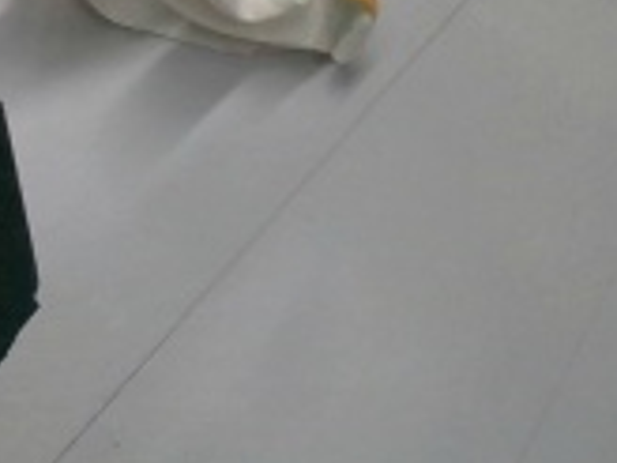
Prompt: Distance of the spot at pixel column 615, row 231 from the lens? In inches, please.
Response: 10.0 inches

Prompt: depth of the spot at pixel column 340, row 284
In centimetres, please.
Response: 22.4 centimetres

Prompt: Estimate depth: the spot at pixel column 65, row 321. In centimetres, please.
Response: 20.4 centimetres

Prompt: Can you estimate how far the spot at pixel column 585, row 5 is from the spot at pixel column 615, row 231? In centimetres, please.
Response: 9.7 centimetres

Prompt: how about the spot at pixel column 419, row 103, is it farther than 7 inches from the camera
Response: yes

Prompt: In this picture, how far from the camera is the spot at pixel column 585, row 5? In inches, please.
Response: 11.7 inches

